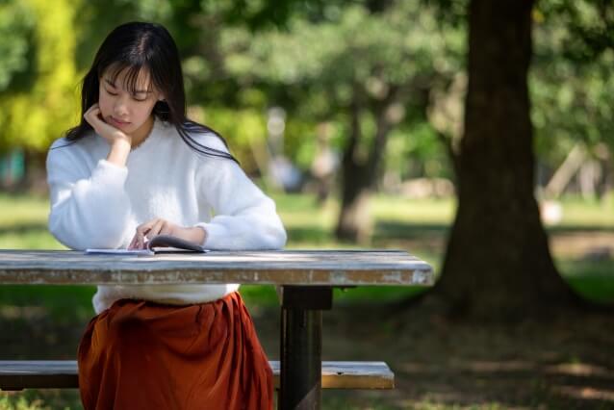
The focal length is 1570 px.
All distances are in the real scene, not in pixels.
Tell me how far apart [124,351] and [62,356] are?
21.4 feet

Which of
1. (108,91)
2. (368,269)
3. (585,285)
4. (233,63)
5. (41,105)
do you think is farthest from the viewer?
(41,105)

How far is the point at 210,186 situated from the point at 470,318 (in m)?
8.28

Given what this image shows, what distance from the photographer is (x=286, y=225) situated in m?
37.8

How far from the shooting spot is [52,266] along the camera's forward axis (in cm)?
368

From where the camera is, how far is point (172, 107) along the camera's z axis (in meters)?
4.77

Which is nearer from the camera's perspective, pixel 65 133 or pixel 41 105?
pixel 65 133

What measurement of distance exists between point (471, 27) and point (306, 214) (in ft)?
117

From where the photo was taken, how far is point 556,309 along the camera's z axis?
12.9m

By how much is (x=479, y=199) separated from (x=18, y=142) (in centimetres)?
3957

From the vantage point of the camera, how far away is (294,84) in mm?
29255

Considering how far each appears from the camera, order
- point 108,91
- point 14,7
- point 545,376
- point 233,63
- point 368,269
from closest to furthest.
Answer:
point 368,269 → point 108,91 → point 545,376 → point 233,63 → point 14,7

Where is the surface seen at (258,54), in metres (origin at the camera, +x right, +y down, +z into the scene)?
(-0.86, -2.68, 27.85)

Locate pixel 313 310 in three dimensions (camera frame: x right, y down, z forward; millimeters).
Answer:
(18, 299, 4436)

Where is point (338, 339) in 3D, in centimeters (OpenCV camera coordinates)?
(25, 109, 1270)

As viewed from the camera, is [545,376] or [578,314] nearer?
[545,376]

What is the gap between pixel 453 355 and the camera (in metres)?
11.5

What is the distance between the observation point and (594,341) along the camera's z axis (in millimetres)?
12135

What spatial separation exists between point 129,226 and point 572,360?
6.79 meters

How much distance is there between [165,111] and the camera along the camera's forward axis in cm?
490

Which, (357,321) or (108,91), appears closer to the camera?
(108,91)

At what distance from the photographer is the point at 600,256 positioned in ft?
90.8

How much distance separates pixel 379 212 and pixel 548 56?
2911 centimetres
